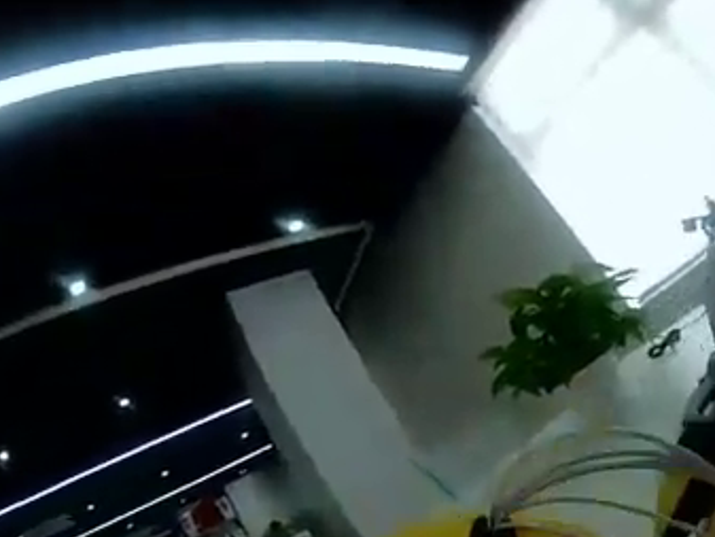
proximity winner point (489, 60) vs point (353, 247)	Point (489, 60).
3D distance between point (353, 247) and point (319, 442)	1.63 m.
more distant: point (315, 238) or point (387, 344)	Point (387, 344).
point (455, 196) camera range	2.89 m.
